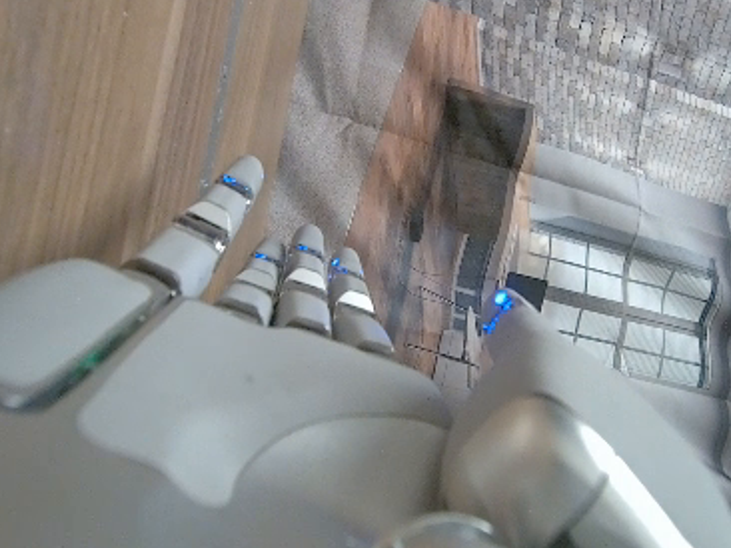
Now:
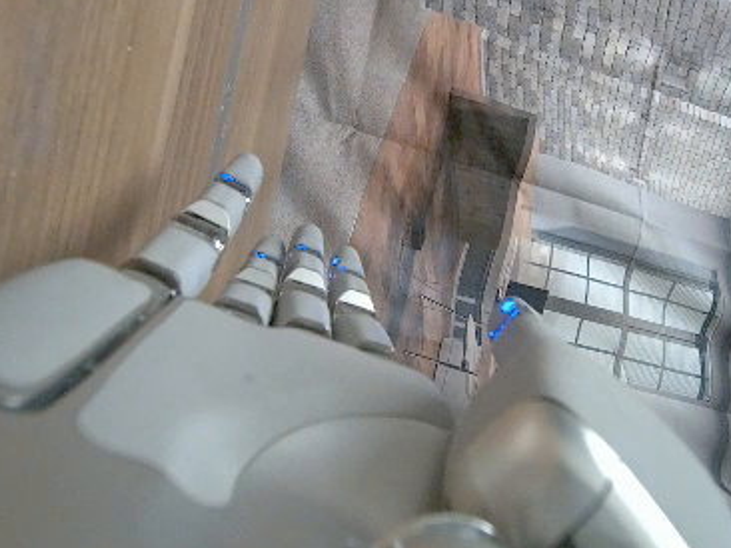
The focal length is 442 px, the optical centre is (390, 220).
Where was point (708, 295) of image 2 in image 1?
[706, 283]
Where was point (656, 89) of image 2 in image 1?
[652, 77]
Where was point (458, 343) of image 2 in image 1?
[458, 334]
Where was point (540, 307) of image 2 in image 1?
[538, 297]
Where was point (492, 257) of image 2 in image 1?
[491, 247]
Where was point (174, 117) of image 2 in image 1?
[171, 92]
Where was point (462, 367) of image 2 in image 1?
[462, 358]
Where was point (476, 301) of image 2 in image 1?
[476, 292]
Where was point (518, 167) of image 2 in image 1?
[516, 157]
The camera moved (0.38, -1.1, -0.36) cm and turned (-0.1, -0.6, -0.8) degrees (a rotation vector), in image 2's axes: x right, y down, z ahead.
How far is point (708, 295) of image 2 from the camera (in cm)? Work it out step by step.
Same point in image 1: (706, 283)
Lens distortion: small
Without the rotation = (706, 283) rotated by (0.1, 0.6, 0.8) degrees = (712, 287)
Disparity in y = 287 - 295 = -8 px, too small to triangulate
Depth by eye ≈ 61.4 cm
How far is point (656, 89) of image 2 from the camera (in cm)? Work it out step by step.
Same point in image 1: (652, 77)
Lens distortion: small, but non-square pixels can throw off triangulation
Depth by eye ≈ 62.4 cm
